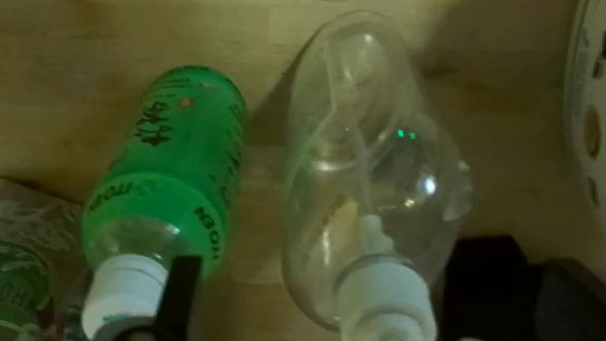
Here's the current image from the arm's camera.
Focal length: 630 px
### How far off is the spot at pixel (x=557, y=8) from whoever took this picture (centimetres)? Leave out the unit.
38.3

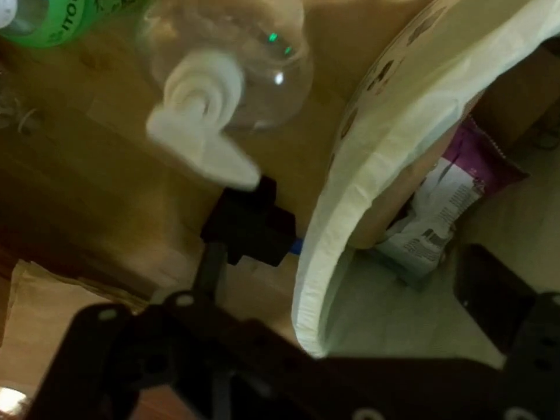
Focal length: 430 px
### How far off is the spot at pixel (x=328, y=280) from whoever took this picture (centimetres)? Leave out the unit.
25.3

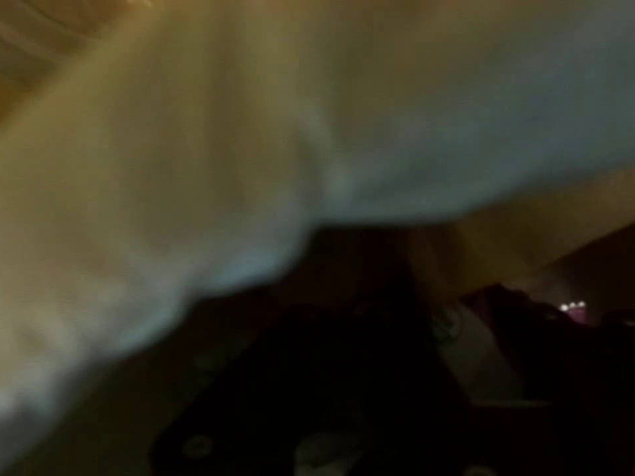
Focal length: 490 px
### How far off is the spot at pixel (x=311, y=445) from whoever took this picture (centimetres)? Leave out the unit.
11.6

